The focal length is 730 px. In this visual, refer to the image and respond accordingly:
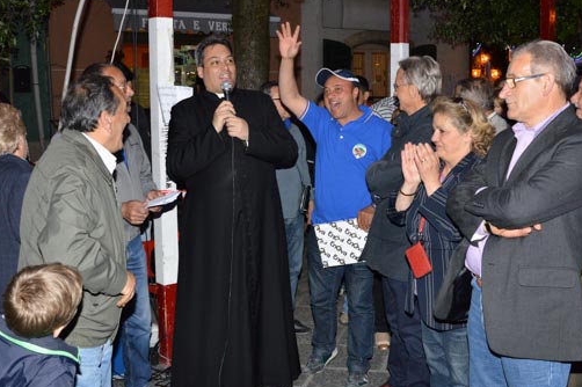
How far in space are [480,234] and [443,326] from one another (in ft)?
2.80

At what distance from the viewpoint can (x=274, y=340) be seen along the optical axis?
4887 millimetres

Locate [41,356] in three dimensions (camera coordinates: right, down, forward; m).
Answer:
(-0.93, 0.61, 2.77)

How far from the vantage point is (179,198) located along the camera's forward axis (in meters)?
5.62

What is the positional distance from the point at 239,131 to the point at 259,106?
0.59 metres

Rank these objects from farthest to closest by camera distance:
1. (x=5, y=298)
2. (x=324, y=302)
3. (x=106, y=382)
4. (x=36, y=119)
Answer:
1. (x=36, y=119)
2. (x=324, y=302)
3. (x=106, y=382)
4. (x=5, y=298)

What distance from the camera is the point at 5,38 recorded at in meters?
9.37

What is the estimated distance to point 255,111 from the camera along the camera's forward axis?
4.90 m

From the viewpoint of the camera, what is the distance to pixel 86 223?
3.28 meters

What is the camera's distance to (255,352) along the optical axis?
15.9 ft

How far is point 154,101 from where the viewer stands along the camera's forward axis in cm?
531

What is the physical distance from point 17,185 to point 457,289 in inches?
91.3

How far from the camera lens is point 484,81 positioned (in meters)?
5.57

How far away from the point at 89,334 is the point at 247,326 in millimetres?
1477

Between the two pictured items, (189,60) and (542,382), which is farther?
(189,60)

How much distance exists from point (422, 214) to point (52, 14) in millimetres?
12175

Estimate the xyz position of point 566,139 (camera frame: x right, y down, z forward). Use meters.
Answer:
(1.12, -0.22, 2.95)

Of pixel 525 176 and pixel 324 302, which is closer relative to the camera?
pixel 525 176

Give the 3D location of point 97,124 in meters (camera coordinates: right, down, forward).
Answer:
(-0.92, -0.33, 3.51)

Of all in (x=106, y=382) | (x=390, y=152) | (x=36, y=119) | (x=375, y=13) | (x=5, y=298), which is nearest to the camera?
(x=5, y=298)

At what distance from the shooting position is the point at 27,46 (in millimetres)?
14312

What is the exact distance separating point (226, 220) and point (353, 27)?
1478 cm

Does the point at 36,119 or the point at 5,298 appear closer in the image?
the point at 5,298
